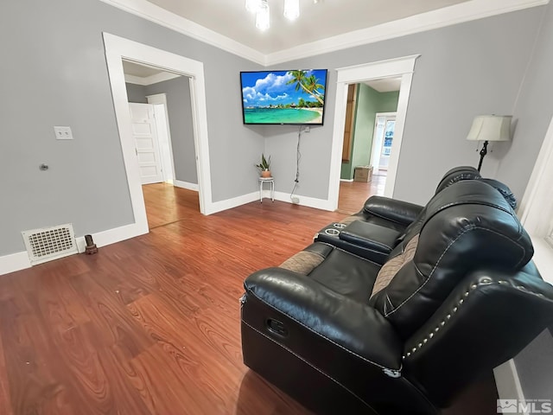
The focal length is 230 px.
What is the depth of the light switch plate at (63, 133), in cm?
215.4
